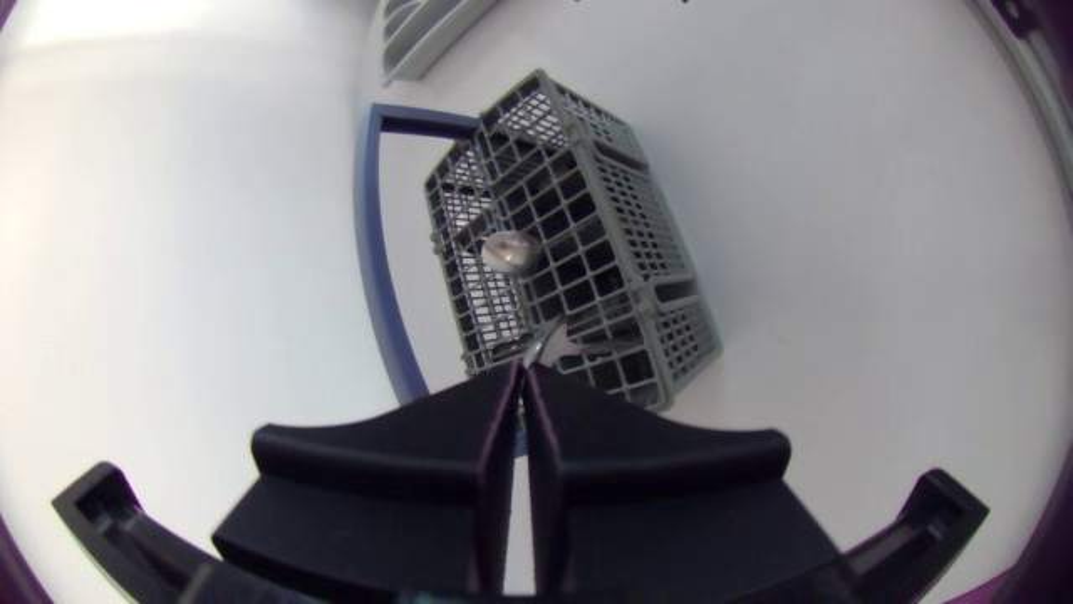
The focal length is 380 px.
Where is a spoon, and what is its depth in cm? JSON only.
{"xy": [508, 252], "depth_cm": 21.3}
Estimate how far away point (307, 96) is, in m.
0.68
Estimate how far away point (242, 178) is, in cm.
53.4
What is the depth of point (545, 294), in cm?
22.2
